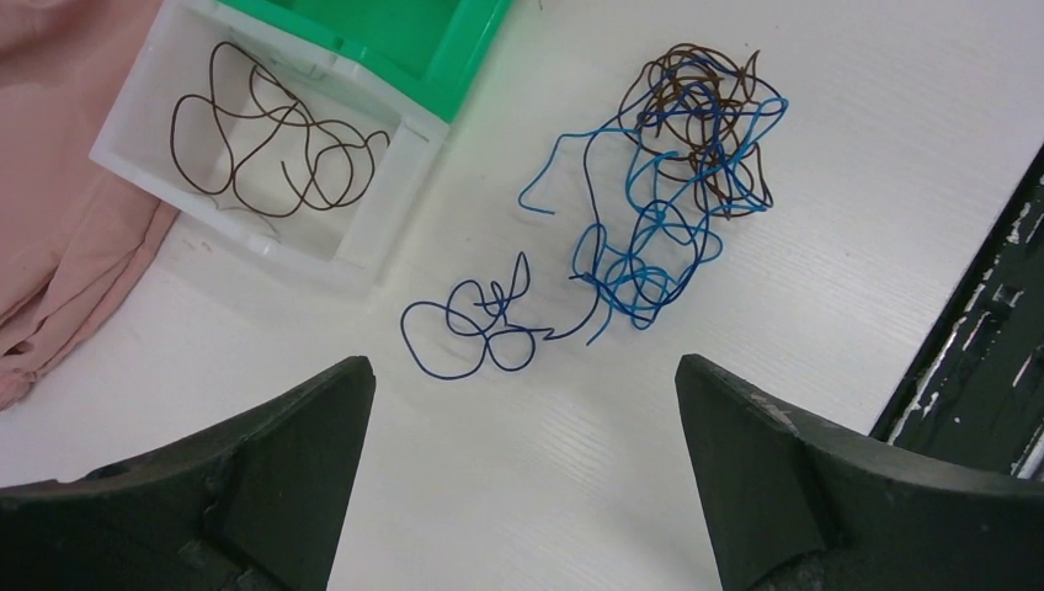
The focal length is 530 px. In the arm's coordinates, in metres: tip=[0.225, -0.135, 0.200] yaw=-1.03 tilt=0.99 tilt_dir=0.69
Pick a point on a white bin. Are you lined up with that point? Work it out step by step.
White bin: at (360, 99)
Going straight down, the gripper lands at: (592, 354)
Gap right in the picture ≈ -0.136 m
Gap up in the picture ≈ 0.159 m
Picture right, in the arm's axes = (cos(yaw), sin(yaw)) = (cos(-1.03), sin(-1.03)) = (0.515, -0.857)
Picture up, in the arm's axes = (-sin(yaw), cos(yaw)) = (0.857, 0.515)
Move = gap right * picture right + gap up * picture up = -0.136 * (0.515, -0.857) + 0.159 * (0.857, 0.515) = (0.066, 0.198) m
Target = tip + move = (0.225, -0.135) + (0.066, 0.198) = (0.291, 0.063) m
Length of the move = sqrt(0.066^2 + 0.198^2) = 0.209 m
Lined up (within 0.02 m)? 0.209 >= 0.02, so no
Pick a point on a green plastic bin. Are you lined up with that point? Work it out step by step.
Green plastic bin: at (419, 42)
Going straight down, the gripper lands at: (592, 354)
Gap right in the picture ≈ -0.116 m
Gap up in the picture ≈ 0.217 m
Picture right, in the arm's axes = (cos(yaw), sin(yaw)) = (cos(-1.03), sin(-1.03)) = (0.515, -0.857)
Picture up, in the arm's axes = (-sin(yaw), cos(yaw)) = (0.857, 0.515)
Move = gap right * picture right + gap up * picture up = -0.116 * (0.515, -0.857) + 0.217 * (0.857, 0.515) = (0.126, 0.211) m
Target = tip + move = (0.225, -0.135) + (0.126, 0.211) = (0.351, 0.076) m
Length of the move = sqrt(0.126^2 + 0.211^2) = 0.246 m
Lined up (within 0.02 m)? 0.246 >= 0.02, so no
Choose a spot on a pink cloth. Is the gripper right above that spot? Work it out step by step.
Pink cloth: at (85, 227)
Going straight down, the gripper lands at: (592, 354)
Gap right in the picture ≈ -0.351 m
Gap up in the picture ≈ 0.090 m
Picture right, in the arm's axes = (cos(yaw), sin(yaw)) = (cos(-1.03), sin(-1.03)) = (0.515, -0.857)
Picture up, in the arm's axes = (-sin(yaw), cos(yaw)) = (0.857, 0.515)
Move = gap right * picture right + gap up * picture up = -0.351 * (0.515, -0.857) + 0.090 * (0.857, 0.515) = (-0.104, 0.347) m
Target = tip + move = (0.225, -0.135) + (-0.104, 0.347) = (0.121, 0.212) m
Length of the move = sqrt((-0.104)^2 + 0.347^2) = 0.362 m
Lined up (within 0.02 m)? 0.362 >= 0.02, so no
